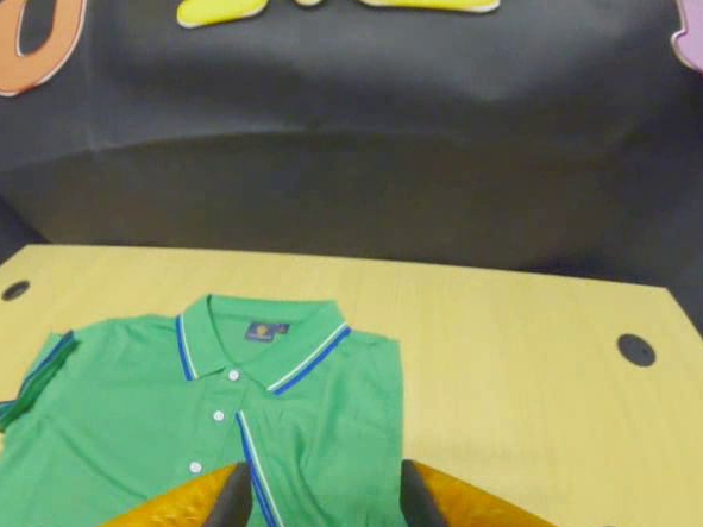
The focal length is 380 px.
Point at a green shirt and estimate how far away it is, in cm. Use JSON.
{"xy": [162, 397], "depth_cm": 30.9}
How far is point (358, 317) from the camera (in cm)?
40.6
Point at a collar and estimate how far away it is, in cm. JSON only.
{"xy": [295, 352], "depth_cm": 35.6}
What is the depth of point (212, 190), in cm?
46.0
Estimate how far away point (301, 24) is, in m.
0.298
